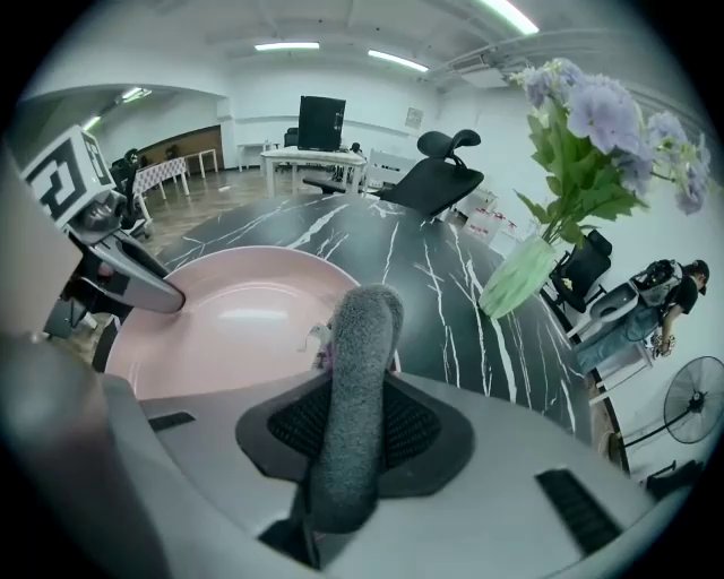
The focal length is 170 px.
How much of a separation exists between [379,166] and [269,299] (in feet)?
4.828

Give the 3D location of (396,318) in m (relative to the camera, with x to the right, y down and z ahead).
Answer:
(0.022, 0.021, 0.109)

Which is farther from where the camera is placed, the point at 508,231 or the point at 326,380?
the point at 508,231

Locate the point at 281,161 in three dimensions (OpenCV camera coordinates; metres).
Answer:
(-0.632, -0.974, 1.078)

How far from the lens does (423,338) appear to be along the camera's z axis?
17.5cm

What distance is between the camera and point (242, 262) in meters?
0.169

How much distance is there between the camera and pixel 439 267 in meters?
0.281

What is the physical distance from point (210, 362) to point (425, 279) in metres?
0.276

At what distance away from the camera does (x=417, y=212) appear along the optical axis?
48.7cm

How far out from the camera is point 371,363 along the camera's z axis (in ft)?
0.288

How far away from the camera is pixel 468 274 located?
0.287 m

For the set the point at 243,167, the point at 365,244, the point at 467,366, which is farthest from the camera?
the point at 243,167

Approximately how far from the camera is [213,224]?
0.262m

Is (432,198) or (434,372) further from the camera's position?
(432,198)

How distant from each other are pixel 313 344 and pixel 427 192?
70.9cm

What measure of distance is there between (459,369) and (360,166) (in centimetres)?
149.8

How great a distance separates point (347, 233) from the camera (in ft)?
0.996

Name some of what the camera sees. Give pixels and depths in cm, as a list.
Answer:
- plate (215, 318): 14.1 cm
- grey cloth (356, 361): 8.7 cm
